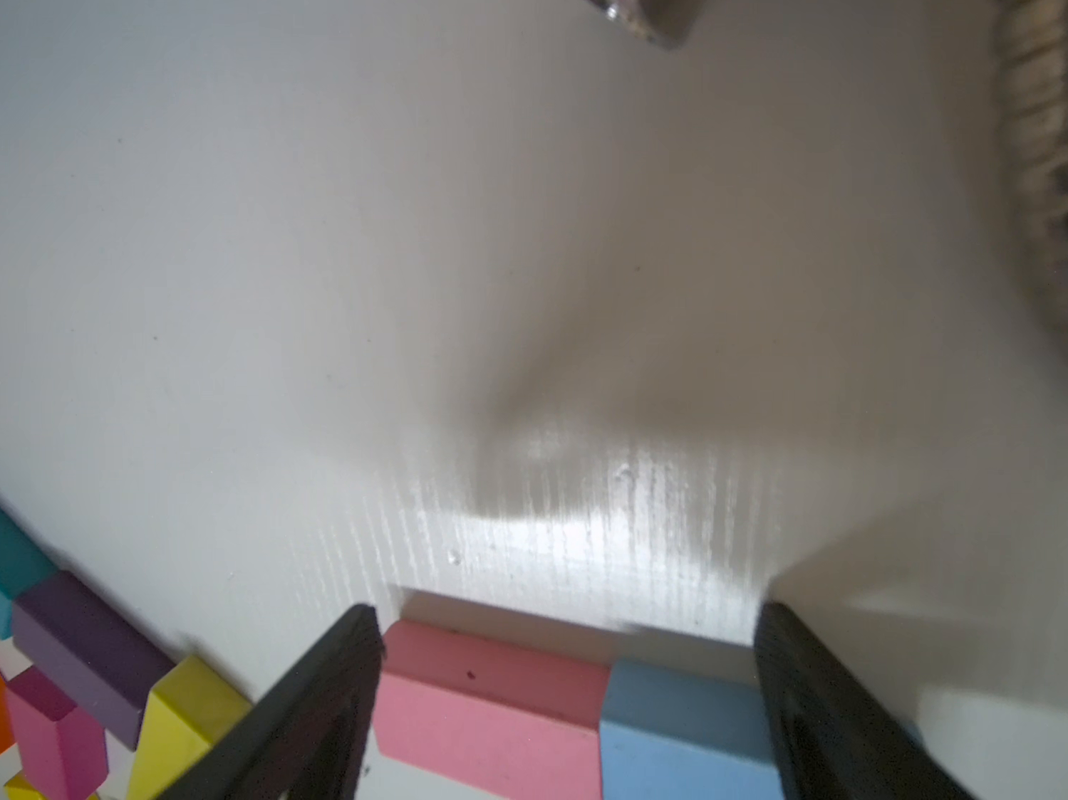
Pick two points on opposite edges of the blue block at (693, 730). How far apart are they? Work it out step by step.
Physical size ≈ 3.3 cm
Edge pixels: (600, 730), (768, 730)
Apparent size = 768 - 600 = 168 px
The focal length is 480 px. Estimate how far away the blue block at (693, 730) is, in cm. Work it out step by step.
Distance from the camera = focal length × physical size / apparent size = 480 × 3.3 / 168 = 9.4 cm
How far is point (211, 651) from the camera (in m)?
0.156
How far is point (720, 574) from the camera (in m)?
0.097
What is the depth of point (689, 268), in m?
0.081
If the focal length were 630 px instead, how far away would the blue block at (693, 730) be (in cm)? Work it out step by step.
Distance from the camera = focal length × physical size / apparent size = 630 × 3.3 / 168 = 12.4 cm
